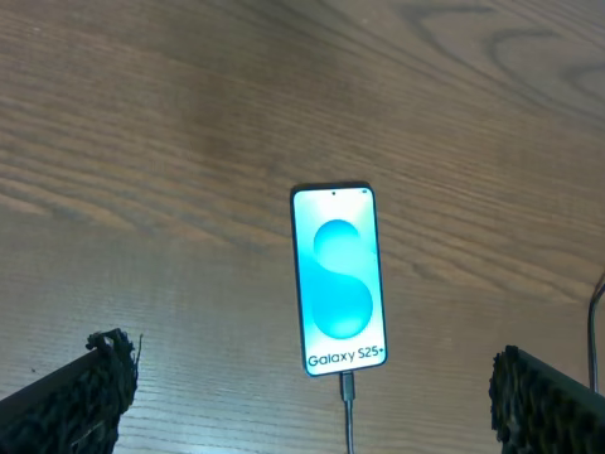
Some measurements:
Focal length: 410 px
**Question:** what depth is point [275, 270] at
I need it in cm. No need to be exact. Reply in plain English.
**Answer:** The depth of point [275, 270] is 35cm.

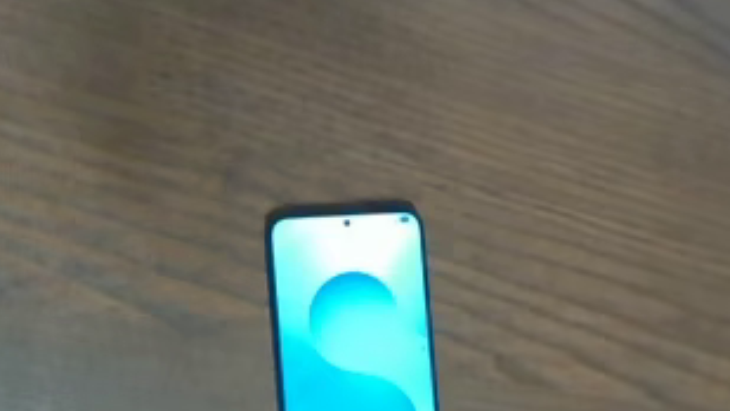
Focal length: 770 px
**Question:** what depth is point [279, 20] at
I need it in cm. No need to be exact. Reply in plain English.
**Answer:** The depth of point [279, 20] is 37cm.

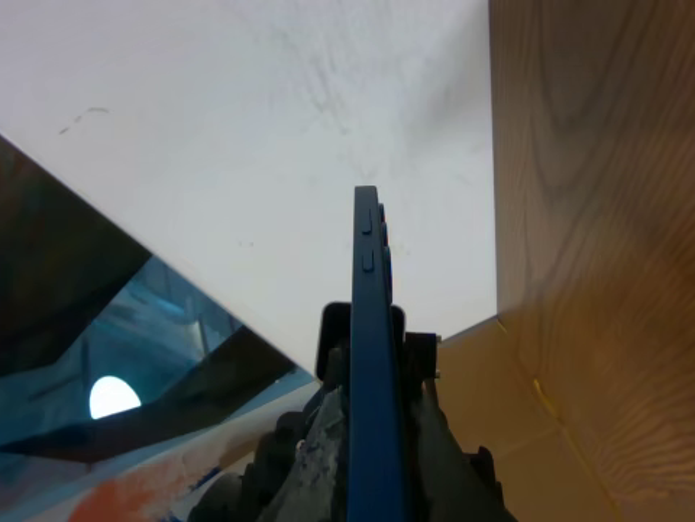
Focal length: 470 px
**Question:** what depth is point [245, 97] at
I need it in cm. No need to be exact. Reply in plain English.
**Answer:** The depth of point [245, 97] is 36cm.

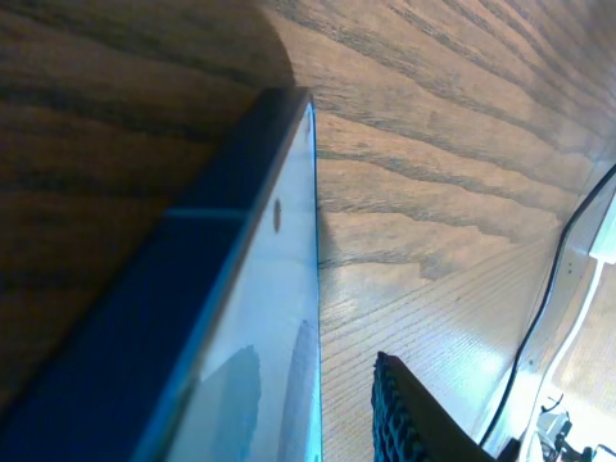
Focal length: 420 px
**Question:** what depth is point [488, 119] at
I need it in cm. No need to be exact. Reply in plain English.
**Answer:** The depth of point [488, 119] is 14cm.

